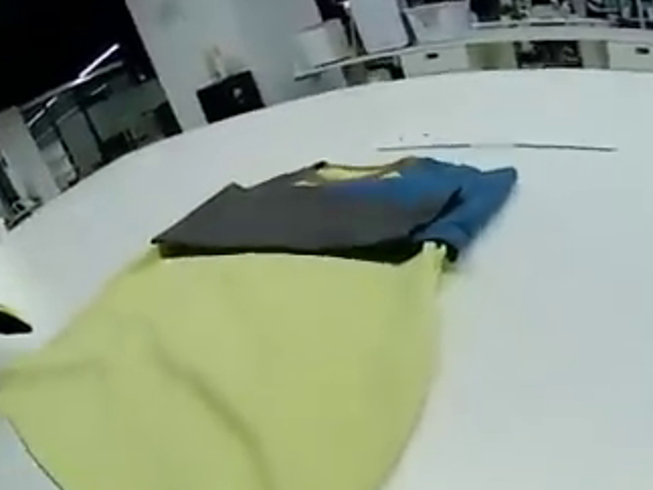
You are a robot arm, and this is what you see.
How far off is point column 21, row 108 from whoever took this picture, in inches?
about 184.7 in
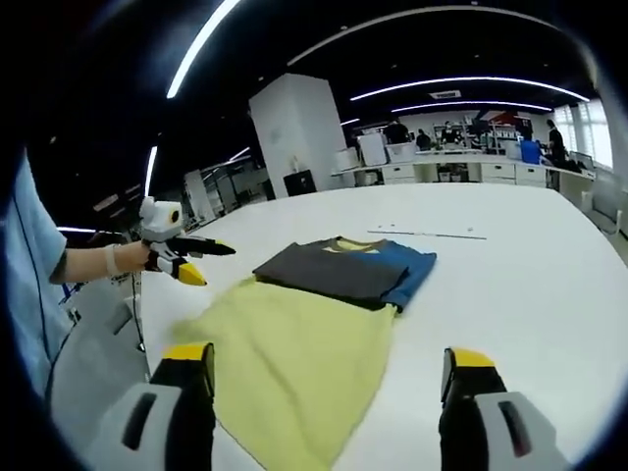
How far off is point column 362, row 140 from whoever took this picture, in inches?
about 86.6 in
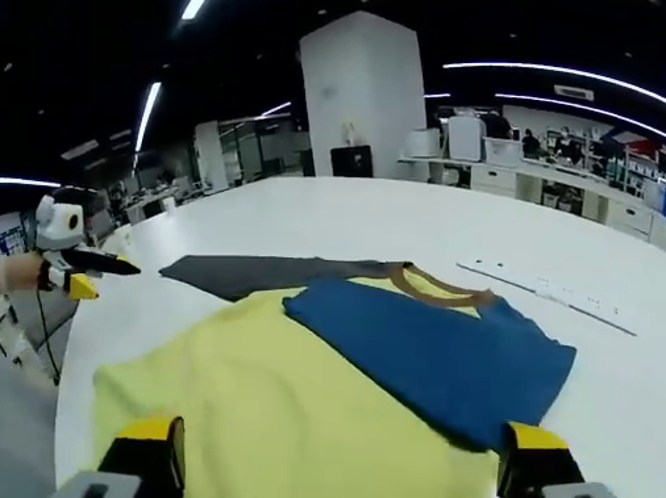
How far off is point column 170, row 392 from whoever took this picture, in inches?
about 7.8 in
